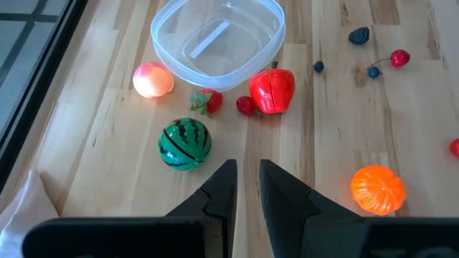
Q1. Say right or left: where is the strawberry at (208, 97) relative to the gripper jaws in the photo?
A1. left

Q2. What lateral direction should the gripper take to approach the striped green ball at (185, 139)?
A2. left

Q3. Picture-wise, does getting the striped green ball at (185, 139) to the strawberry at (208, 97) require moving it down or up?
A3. up

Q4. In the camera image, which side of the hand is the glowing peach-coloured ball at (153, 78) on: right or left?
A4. left

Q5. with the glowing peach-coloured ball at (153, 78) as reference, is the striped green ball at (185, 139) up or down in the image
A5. down

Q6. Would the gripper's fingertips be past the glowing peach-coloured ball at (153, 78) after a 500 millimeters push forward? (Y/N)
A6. Y

